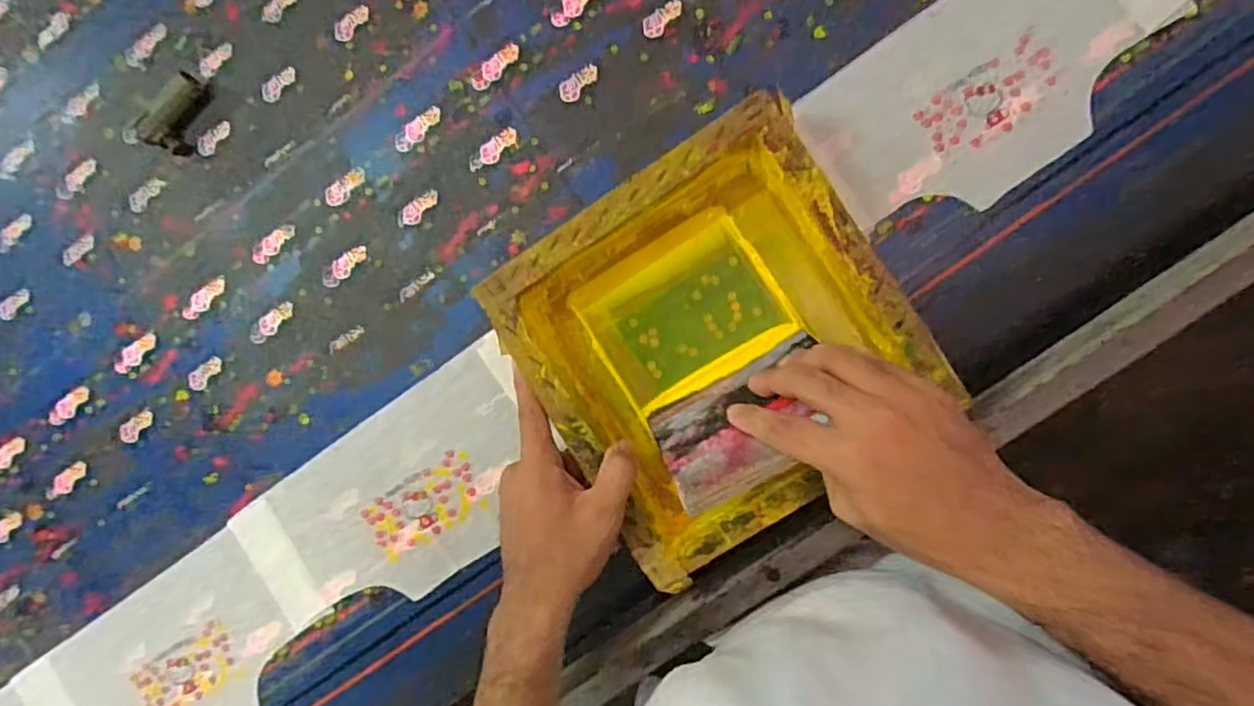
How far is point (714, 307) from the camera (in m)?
0.434
